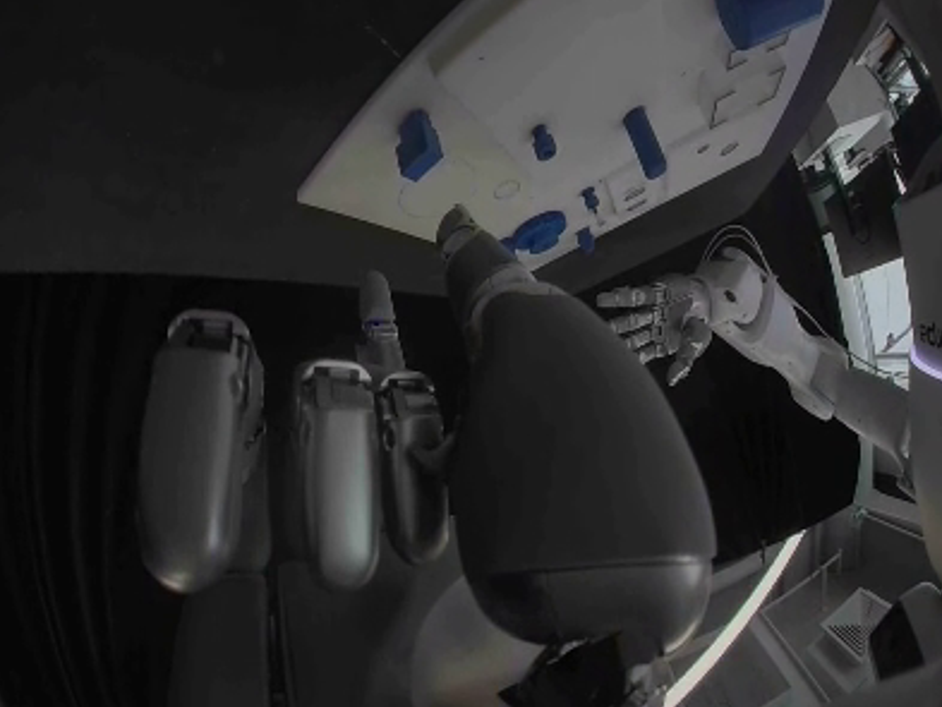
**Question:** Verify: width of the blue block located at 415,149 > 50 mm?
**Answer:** no

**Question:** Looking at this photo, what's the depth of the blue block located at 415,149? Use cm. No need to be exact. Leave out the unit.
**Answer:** 16

